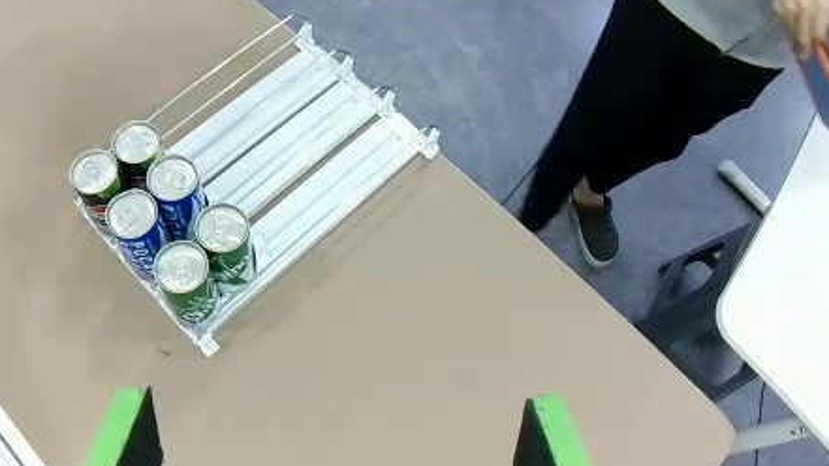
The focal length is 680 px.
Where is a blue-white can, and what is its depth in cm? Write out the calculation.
Pixel: (132, 213)
Edges: (115, 241), (162, 228)
Apparent size = √((162 - 115)² + (241 - 228)²) = 49 px
Actual size ≈ 4.7 cm
Depth = focal length × actual size / apparent size = 680 × 4.7 / 49 = 65.2 cm
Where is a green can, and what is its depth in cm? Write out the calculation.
Pixel: (183, 267)
Edges: (161, 290), (209, 275)
Apparent size = √((209 - 161)² + (290 - 275)²) = 50 px
Actual size ≈ 4.7 cm
Depth = focal length × actual size / apparent size = 680 × 4.7 / 50 = 63.9 cm
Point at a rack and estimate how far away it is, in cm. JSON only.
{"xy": [296, 141], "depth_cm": 83.0}
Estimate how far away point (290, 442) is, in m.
0.69
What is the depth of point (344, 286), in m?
0.76
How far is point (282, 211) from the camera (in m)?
0.79
